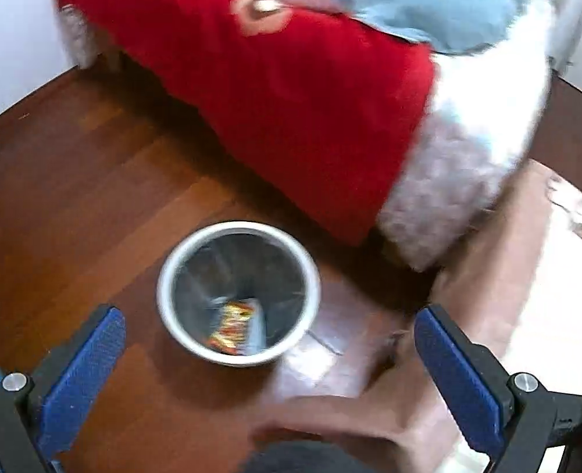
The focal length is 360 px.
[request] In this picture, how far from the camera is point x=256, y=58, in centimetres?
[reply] 65.7
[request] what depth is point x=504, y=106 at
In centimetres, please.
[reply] 54.4
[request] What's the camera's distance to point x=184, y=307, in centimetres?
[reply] 60.4
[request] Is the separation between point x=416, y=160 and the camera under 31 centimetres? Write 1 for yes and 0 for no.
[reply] 0
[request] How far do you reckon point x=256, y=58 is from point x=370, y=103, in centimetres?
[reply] 25.9
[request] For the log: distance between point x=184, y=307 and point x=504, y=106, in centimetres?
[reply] 68.9
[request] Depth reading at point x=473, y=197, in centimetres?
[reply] 54.3
